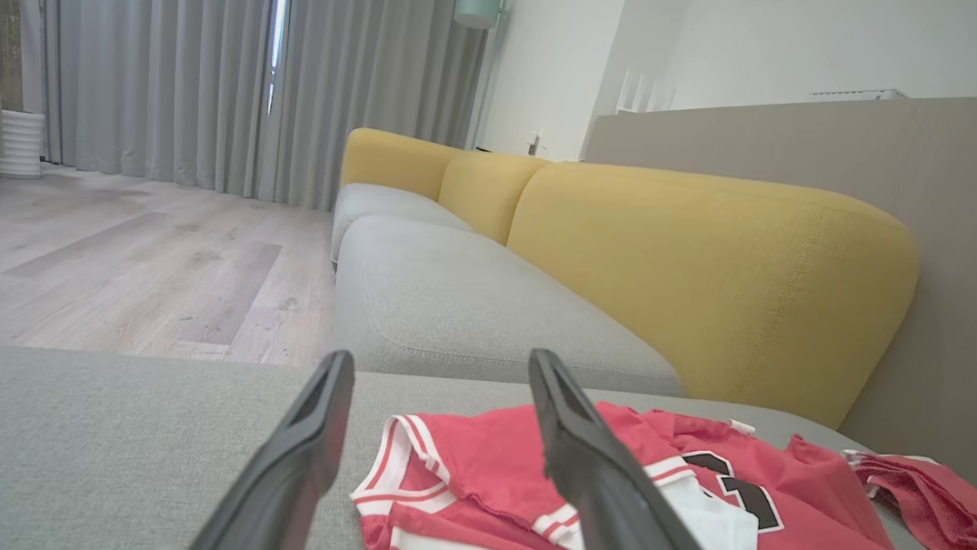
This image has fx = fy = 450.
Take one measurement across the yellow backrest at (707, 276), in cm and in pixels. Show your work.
Physical span ≈ 41.1 cm
Edges: (684, 385), (729, 178)
Span in pixels = √((729 - 684)² + (385 - 178)²) = 212 px
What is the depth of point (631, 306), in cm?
97.5
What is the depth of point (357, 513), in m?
0.255
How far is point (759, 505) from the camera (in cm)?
31.0
